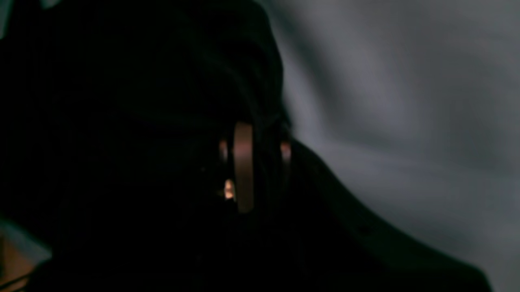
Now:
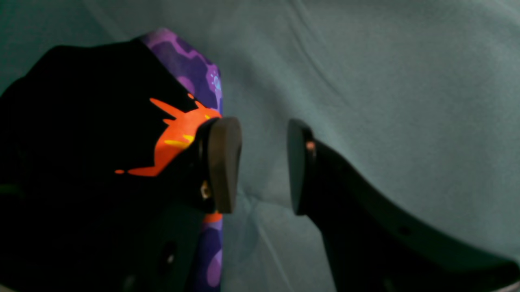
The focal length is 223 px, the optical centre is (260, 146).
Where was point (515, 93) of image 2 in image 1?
out of view
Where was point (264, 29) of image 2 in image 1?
out of view
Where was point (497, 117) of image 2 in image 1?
out of view
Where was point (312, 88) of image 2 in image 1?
out of view
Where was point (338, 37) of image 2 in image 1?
out of view
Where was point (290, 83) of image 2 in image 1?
out of view
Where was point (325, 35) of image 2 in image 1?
out of view
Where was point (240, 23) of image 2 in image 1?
out of view
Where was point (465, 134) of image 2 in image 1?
out of view
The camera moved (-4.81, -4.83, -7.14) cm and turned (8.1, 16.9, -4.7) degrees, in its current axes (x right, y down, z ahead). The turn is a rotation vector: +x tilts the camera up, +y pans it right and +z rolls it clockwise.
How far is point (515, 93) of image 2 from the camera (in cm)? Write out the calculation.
Same point in image 1: out of view, so can't triangulate
Estimated depth: about 18.9 cm
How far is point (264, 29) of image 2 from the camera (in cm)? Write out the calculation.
Same point in image 1: out of view, so can't triangulate
Estimated depth: about 20.7 cm
